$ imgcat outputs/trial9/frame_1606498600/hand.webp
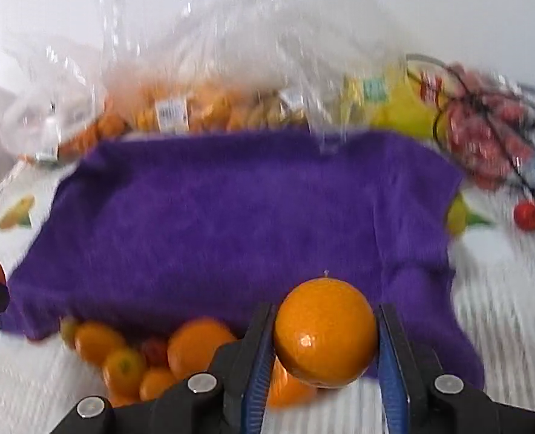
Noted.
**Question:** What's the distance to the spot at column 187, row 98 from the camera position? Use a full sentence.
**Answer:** The distance from the camera to the spot at column 187, row 98 is 0.424m.

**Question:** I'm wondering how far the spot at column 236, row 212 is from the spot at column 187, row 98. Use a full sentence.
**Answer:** The spot at column 236, row 212 lies at a distance from the spot at column 187, row 98 of about 0.181m.

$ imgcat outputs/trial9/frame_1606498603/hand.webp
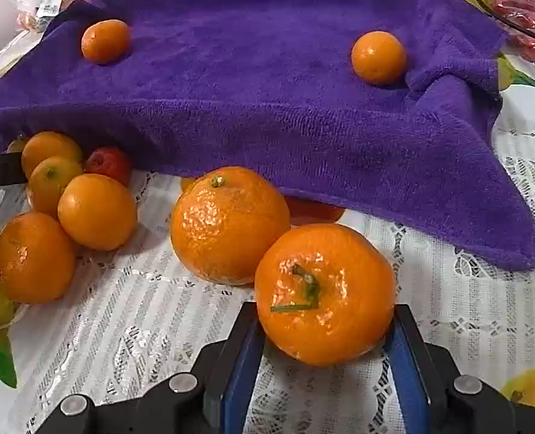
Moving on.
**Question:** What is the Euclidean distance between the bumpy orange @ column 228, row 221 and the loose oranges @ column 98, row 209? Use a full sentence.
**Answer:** The distance of the bumpy orange @ column 228, row 221 from the loose oranges @ column 98, row 209 is about 0.064m.

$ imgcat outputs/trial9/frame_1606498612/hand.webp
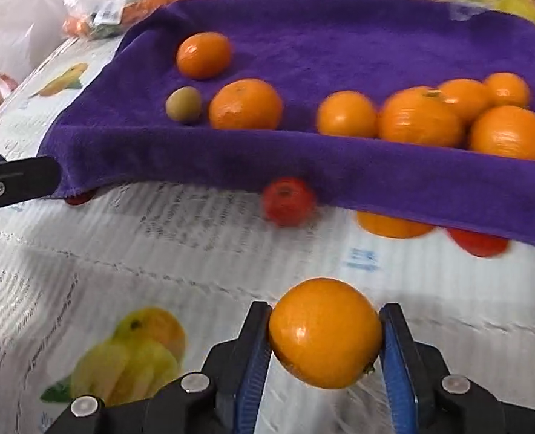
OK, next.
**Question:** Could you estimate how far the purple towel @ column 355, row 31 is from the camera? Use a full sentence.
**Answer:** The camera is separated from the purple towel @ column 355, row 31 by 0.292m.

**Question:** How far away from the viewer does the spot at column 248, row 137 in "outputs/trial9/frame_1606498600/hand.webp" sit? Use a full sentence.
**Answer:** The photo places the spot at column 248, row 137 in "outputs/trial9/frame_1606498600/hand.webp" at a depth of 0.367m.

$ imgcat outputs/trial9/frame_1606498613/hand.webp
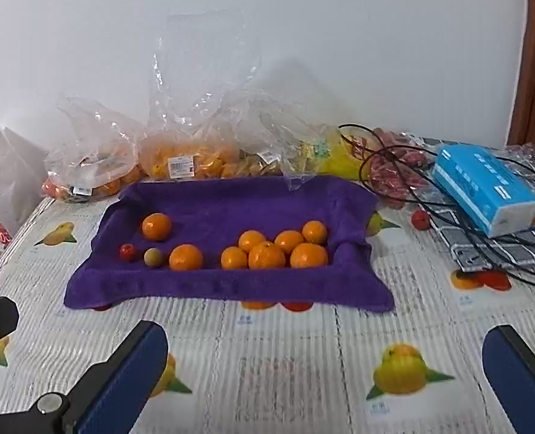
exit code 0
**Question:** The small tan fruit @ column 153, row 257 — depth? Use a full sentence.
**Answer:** The distance from the camera to the small tan fruit @ column 153, row 257 is 0.461m.

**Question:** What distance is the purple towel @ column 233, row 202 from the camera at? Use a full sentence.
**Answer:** In this image, the depth of the purple towel @ column 233, row 202 is roughly 0.574m.

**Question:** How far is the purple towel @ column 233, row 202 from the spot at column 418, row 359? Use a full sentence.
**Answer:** Taking depth into account, the purple towel @ column 233, row 202 and the spot at column 418, row 359 are 0.358m apart.

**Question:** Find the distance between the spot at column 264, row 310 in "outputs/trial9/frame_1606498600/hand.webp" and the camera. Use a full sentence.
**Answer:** The spot at column 264, row 310 in "outputs/trial9/frame_1606498600/hand.webp" lies at roughly 0.113m from the camera.

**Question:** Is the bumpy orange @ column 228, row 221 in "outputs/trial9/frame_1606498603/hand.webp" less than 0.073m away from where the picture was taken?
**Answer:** no

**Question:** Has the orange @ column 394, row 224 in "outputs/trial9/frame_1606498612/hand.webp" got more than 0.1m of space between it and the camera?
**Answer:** yes

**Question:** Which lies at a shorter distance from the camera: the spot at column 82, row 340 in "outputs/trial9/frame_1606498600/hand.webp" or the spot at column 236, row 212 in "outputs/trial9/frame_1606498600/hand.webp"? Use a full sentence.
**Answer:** Looking at the spot at column 82, row 340 in "outputs/trial9/frame_1606498600/hand.webp" and the spot at column 236, row 212 in "outputs/trial9/frame_1606498600/hand.webp", what sits nearer the lens is the spot at column 82, row 340 in "outputs/trial9/frame_1606498600/hand.webp".

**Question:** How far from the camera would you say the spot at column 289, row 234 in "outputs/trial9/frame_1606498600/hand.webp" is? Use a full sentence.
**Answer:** The camera sees the spot at column 289, row 234 in "outputs/trial9/frame_1606498600/hand.webp" at a depth of 0.303m.

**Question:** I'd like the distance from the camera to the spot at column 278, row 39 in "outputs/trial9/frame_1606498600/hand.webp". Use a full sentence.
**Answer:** The camera is separated from the spot at column 278, row 39 in "outputs/trial9/frame_1606498600/hand.webp" by 0.364m.

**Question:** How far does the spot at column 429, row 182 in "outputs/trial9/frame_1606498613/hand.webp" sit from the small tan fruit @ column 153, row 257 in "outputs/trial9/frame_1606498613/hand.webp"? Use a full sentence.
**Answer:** The distance from the small tan fruit @ column 153, row 257 in "outputs/trial9/frame_1606498613/hand.webp" to the spot at column 429, row 182 in "outputs/trial9/frame_1606498613/hand.webp" is 0.414m.

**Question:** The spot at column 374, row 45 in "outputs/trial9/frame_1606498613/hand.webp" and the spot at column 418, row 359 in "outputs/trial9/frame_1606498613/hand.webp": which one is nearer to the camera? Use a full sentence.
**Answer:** Of the spot at column 374, row 45 in "outputs/trial9/frame_1606498613/hand.webp" and the spot at column 418, row 359 in "outputs/trial9/frame_1606498613/hand.webp", the shallower in depth is the spot at column 418, row 359 in "outputs/trial9/frame_1606498613/hand.webp".

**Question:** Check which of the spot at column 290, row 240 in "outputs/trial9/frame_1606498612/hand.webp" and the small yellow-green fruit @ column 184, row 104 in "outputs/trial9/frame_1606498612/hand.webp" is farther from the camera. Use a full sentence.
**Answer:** Of the spot at column 290, row 240 in "outputs/trial9/frame_1606498612/hand.webp" and the small yellow-green fruit @ column 184, row 104 in "outputs/trial9/frame_1606498612/hand.webp", the one with the larger depth is the small yellow-green fruit @ column 184, row 104 in "outputs/trial9/frame_1606498612/hand.webp".

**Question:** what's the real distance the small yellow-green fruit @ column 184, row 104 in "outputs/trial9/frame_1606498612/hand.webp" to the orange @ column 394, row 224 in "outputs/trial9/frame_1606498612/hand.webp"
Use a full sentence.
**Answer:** As the crow flies, the small yellow-green fruit @ column 184, row 104 in "outputs/trial9/frame_1606498612/hand.webp" to the orange @ column 394, row 224 in "outputs/trial9/frame_1606498612/hand.webp" is 0.151m.

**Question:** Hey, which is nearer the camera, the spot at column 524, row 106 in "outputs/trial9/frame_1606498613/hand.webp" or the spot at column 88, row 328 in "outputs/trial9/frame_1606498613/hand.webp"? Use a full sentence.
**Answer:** Between the spot at column 524, row 106 in "outputs/trial9/frame_1606498613/hand.webp" and the spot at column 88, row 328 in "outputs/trial9/frame_1606498613/hand.webp", the one that comes first in depth is the spot at column 88, row 328 in "outputs/trial9/frame_1606498613/hand.webp".

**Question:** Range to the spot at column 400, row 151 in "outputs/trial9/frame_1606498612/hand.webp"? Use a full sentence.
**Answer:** From where the picture was taken, the spot at column 400, row 151 in "outputs/trial9/frame_1606498612/hand.webp" is about 0.153m away.

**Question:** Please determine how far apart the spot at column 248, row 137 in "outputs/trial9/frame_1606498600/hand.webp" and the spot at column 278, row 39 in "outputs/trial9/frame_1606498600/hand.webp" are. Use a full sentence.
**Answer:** The actual distance between the spot at column 248, row 137 in "outputs/trial9/frame_1606498600/hand.webp" and the spot at column 278, row 39 in "outputs/trial9/frame_1606498600/hand.webp" is close to 0.111m.

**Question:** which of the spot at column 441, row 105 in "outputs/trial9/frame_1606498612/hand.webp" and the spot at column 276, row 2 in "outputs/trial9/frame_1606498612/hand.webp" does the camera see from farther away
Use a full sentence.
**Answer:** Of the two, the spot at column 441, row 105 in "outputs/trial9/frame_1606498612/hand.webp" and the spot at column 276, row 2 in "outputs/trial9/frame_1606498612/hand.webp", the farther is the spot at column 276, row 2 in "outputs/trial9/frame_1606498612/hand.webp".

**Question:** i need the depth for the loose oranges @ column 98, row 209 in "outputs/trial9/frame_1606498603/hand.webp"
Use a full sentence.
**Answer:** The loose oranges @ column 98, row 209 in "outputs/trial9/frame_1606498603/hand.webp" is at a depth of 0.144m.

